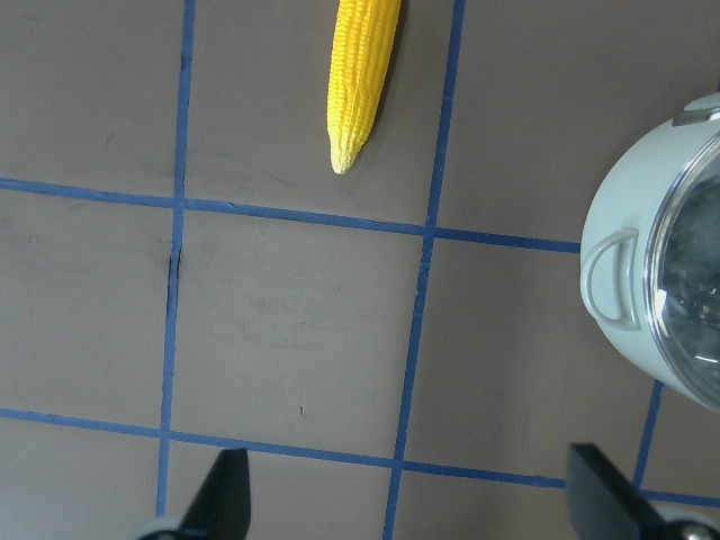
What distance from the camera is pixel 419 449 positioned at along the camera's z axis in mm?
525

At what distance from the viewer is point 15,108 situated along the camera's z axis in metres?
0.490

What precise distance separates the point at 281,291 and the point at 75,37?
302mm

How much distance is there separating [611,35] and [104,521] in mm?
695

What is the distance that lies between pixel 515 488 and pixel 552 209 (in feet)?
0.926

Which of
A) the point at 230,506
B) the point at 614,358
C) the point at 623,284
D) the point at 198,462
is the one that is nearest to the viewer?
the point at 230,506

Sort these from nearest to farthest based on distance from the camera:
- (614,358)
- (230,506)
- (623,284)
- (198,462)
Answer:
(230,506) < (623,284) < (614,358) < (198,462)

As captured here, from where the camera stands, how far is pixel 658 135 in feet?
1.356

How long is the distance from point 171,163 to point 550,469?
47.8 centimetres

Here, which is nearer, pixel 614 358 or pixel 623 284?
pixel 623 284

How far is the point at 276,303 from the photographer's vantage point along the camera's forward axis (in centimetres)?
50.8

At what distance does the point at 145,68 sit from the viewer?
1.573 feet

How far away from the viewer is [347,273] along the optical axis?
501mm

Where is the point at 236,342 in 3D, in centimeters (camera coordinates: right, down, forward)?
(-12.7, 7.3, 51.6)

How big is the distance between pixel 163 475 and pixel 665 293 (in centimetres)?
49.7

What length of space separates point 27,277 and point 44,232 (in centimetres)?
5.0

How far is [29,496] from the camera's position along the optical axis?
1.814 ft

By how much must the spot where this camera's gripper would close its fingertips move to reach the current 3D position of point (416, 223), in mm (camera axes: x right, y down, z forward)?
(37, -102, 331)

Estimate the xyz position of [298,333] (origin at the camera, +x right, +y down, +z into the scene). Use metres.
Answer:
(-0.065, 0.064, 0.512)

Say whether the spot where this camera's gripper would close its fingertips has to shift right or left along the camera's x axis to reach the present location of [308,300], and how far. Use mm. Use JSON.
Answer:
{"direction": "left", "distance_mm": 66}

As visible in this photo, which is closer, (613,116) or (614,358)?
(613,116)

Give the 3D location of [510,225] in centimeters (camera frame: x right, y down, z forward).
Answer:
(13.6, -4.1, 48.7)

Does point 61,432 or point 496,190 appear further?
point 61,432

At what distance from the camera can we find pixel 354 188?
0.489m

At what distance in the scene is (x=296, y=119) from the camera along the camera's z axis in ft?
1.582

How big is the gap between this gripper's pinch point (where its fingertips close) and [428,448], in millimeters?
388

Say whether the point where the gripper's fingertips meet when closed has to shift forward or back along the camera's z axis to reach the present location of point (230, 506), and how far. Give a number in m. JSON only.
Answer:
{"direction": "back", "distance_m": 0.034}
